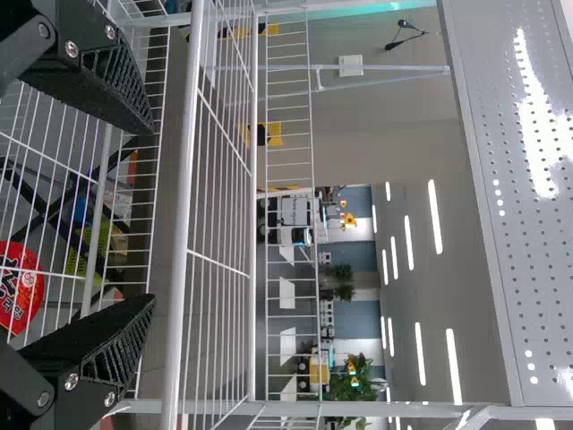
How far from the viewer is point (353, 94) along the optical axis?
1733 mm

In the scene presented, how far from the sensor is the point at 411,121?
1639 millimetres

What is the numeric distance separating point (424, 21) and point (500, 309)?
176.7 cm

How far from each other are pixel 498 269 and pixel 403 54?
61.10 inches

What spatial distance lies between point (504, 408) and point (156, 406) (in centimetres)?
46.9

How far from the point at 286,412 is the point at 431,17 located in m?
1.971

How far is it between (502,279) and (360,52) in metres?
1.591

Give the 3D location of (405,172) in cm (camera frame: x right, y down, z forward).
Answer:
(70.9, -25.1, 218.2)

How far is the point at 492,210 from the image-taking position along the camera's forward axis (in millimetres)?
519

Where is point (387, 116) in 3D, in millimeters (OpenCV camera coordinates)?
(458, -460, 1669)

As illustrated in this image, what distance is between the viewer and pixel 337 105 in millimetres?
1731

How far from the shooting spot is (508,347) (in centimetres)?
46.8

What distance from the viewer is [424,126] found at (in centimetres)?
167.2

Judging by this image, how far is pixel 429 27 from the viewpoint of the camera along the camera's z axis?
1775mm

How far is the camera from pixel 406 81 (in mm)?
1705

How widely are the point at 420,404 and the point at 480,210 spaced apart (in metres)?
0.287

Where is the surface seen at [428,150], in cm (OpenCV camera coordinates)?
(74.6, -33.6, 190.5)

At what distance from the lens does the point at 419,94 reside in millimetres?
1675
